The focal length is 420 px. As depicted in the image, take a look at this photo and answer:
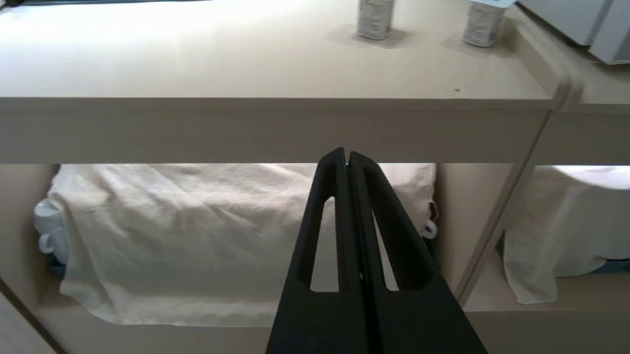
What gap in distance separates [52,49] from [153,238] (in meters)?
0.382

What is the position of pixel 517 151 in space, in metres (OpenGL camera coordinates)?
(0.260, 0.033, -0.542)

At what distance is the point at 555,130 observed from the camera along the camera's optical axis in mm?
519

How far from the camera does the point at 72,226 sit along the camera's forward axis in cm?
76.9

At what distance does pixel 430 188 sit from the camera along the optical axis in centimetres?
80.4

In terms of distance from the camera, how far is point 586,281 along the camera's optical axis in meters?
0.887

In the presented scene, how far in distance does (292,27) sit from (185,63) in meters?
0.172

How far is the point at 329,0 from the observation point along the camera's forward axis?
0.687 m

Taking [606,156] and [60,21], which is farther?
[60,21]

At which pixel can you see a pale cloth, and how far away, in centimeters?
[207,236], 79.2 centimeters

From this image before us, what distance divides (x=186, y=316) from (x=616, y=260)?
2.938 feet

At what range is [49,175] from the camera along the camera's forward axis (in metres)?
0.833

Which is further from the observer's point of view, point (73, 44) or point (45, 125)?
point (73, 44)

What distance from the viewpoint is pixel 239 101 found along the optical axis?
468 millimetres

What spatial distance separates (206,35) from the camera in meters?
0.580

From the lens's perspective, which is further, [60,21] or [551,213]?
[551,213]

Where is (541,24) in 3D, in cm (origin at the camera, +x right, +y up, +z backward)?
(34.0, 22.9, -63.4)

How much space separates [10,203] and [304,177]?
20.52 inches
